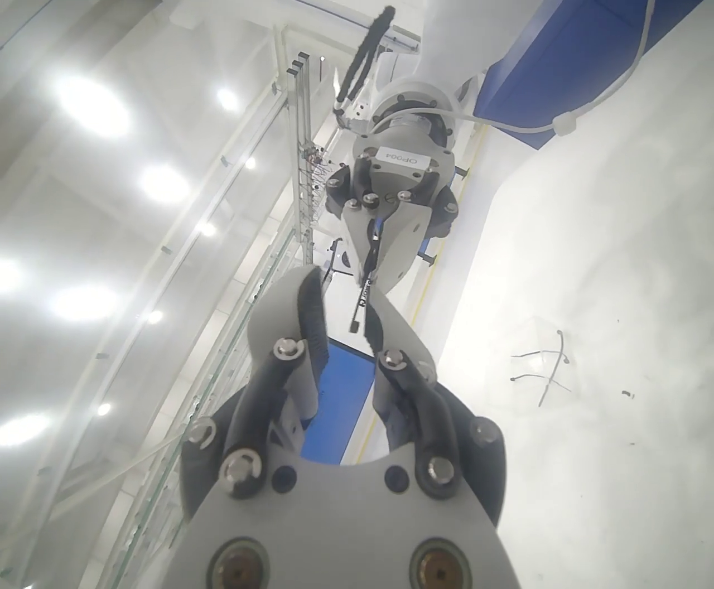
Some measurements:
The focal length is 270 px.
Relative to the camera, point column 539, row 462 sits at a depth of 0.28 meters.
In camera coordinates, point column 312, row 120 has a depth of 5.42 meters.
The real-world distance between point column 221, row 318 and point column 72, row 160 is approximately 3.57 meters.
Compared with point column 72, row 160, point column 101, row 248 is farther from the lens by 0.51 meters.
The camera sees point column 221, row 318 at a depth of 5.80 meters.
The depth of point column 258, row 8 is 3.75 meters.
